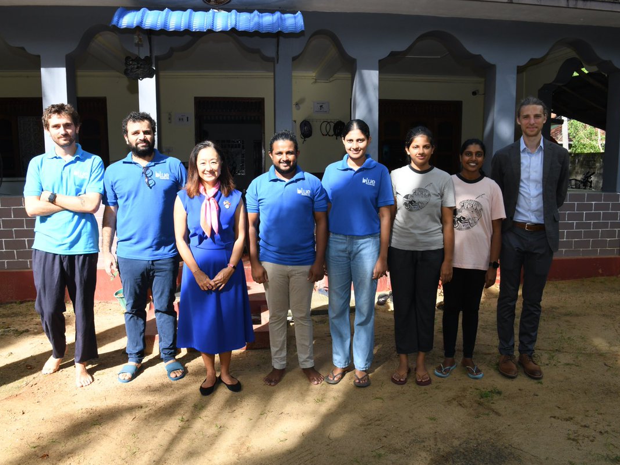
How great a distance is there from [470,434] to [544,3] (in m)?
4.48

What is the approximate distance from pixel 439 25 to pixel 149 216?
412 centimetres

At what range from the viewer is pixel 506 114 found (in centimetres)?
572

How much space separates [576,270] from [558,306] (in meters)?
1.23

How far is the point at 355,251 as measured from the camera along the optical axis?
3091 millimetres

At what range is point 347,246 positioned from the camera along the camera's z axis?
3101mm

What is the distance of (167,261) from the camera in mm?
3259

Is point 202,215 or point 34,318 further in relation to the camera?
point 34,318

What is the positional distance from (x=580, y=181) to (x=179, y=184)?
10.9m

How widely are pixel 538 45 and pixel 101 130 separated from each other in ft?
25.0

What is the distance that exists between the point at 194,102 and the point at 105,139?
6.11 ft

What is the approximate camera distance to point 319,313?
4961 mm

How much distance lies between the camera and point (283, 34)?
197 inches

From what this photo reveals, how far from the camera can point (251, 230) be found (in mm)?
3110

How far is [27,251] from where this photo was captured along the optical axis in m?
5.36

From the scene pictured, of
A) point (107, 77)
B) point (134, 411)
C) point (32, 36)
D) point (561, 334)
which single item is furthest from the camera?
point (107, 77)

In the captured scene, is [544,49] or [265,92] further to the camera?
[265,92]

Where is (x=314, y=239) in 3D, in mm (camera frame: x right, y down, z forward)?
(26, 45, 3139)

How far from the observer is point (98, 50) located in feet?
24.8

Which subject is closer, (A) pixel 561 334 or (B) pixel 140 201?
(B) pixel 140 201

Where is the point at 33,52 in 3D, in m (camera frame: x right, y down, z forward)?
(-2.93, -1.91, 5.16)

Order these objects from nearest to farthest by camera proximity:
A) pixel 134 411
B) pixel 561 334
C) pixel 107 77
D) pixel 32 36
pixel 134 411
pixel 561 334
pixel 32 36
pixel 107 77

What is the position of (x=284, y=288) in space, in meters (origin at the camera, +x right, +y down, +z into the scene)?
(-0.16, 0.36, 3.14)
